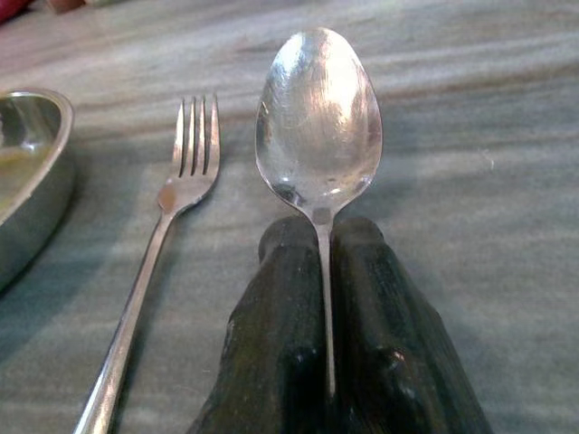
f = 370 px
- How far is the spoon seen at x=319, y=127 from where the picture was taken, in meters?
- 0.120 meters
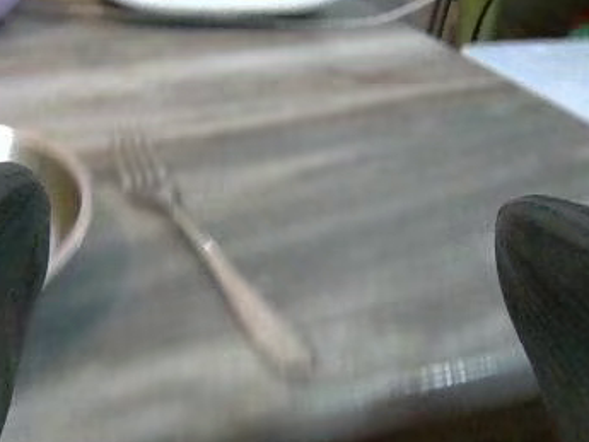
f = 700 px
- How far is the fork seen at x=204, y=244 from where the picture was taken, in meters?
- 0.283 meters
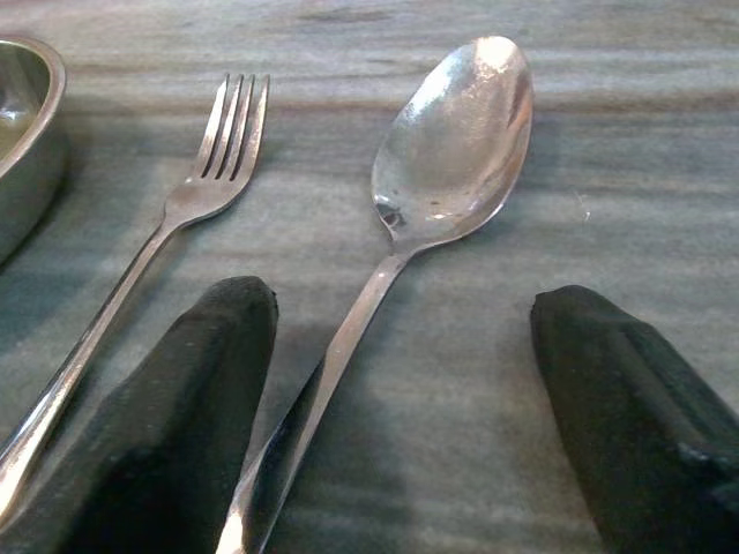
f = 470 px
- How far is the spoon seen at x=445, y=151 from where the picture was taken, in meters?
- 0.132 meters
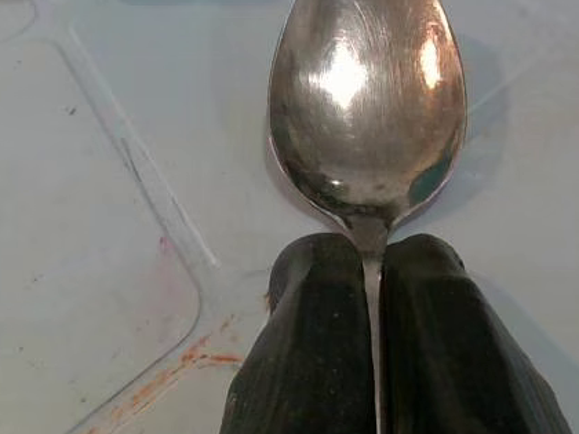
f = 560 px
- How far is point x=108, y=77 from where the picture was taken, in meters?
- 0.140 meters
